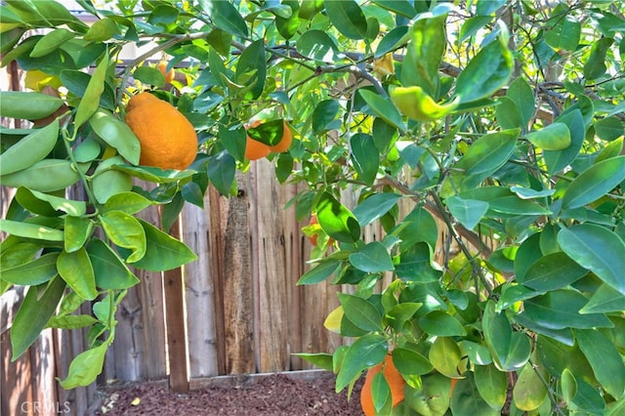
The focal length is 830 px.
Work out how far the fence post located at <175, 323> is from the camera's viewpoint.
About 138.8 inches
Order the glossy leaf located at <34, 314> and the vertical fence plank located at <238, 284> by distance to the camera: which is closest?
The glossy leaf
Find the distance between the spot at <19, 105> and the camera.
About 34.3 inches
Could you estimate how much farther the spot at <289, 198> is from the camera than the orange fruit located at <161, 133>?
About 101.5 inches
